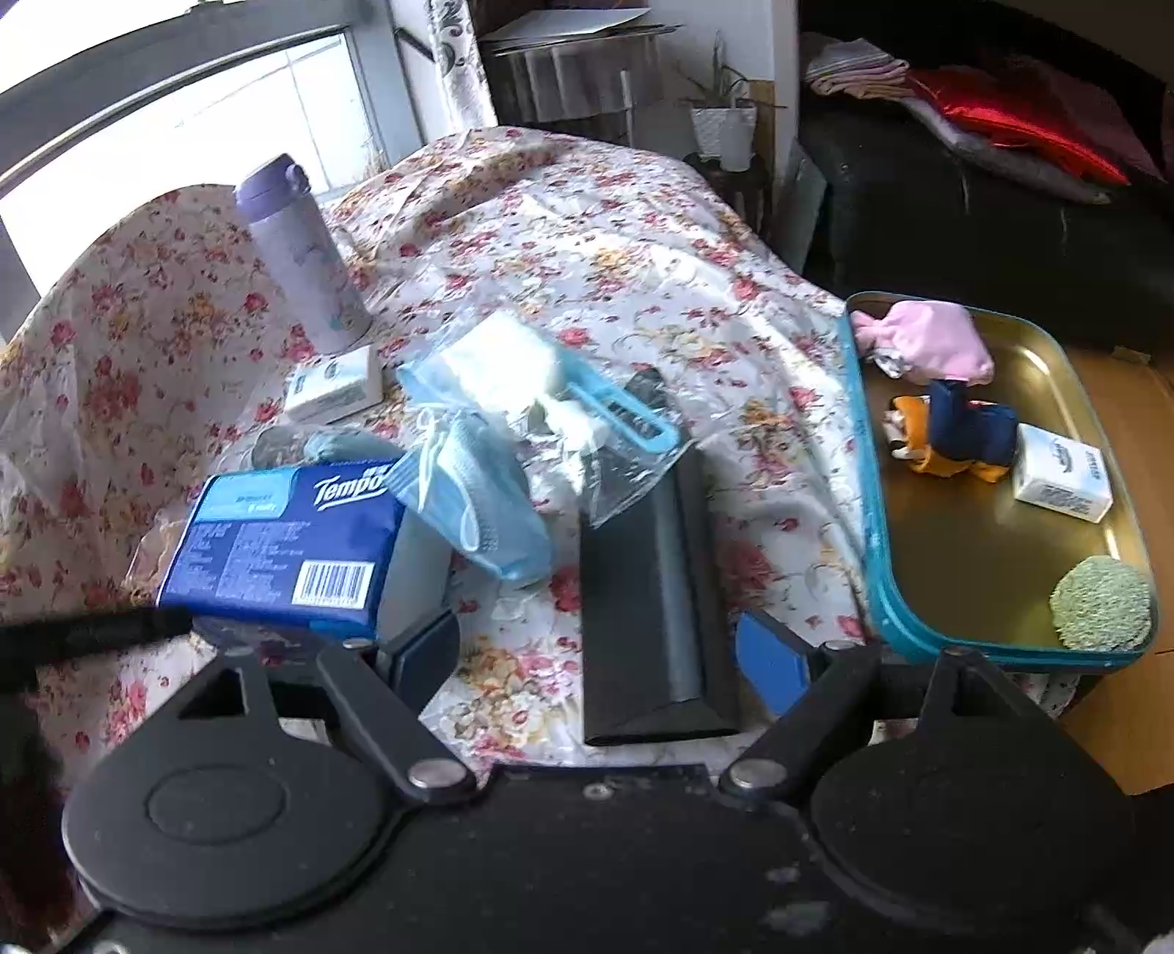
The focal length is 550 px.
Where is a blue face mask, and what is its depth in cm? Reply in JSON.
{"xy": [462, 481], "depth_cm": 20.6}
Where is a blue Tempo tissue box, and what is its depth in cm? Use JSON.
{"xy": [320, 548], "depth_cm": 21.8}
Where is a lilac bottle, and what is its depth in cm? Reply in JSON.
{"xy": [295, 243], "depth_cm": 35.6}
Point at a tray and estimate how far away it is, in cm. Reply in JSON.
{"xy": [963, 564], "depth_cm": 25.4}
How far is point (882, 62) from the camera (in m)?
0.802
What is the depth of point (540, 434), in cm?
23.2
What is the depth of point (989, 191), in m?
0.672
